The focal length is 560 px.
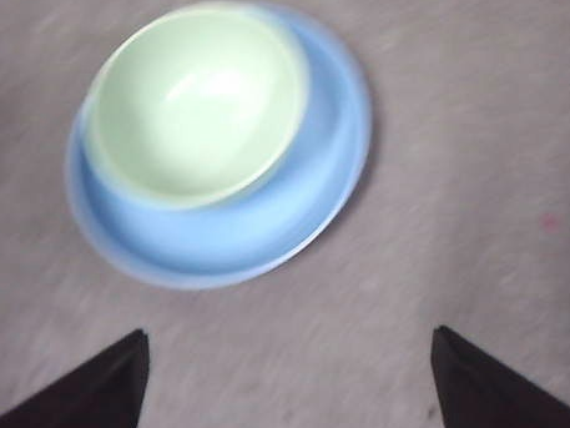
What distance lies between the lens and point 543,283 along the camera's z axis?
1.083ft

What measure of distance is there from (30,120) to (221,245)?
0.186 m

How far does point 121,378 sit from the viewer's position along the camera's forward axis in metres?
0.105

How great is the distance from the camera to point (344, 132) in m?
0.372

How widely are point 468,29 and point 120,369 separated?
1.209ft

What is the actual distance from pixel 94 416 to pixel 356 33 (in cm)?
36.6

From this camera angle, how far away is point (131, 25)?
445mm

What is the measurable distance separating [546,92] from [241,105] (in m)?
0.205

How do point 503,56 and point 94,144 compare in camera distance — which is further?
point 503,56

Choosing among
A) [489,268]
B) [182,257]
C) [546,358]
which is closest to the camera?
[546,358]

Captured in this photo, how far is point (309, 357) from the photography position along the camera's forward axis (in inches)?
13.27

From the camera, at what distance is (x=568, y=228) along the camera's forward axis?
33.9 centimetres

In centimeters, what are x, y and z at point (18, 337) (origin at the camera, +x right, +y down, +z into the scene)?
(-17.4, 8.1, 37.1)

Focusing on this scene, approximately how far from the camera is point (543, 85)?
1.224ft

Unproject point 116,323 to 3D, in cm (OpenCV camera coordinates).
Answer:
(-10.8, 7.1, 36.4)

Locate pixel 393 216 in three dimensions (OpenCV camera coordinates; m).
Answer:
(0.069, 0.002, 0.359)

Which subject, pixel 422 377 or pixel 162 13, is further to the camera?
pixel 162 13

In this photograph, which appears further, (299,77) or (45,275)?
(45,275)

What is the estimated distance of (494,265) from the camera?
13.32 inches

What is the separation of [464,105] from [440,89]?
2.0 centimetres

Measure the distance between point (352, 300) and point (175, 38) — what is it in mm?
210

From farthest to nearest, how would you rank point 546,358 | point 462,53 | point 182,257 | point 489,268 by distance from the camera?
point 462,53 → point 182,257 → point 489,268 → point 546,358

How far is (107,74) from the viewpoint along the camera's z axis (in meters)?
0.369
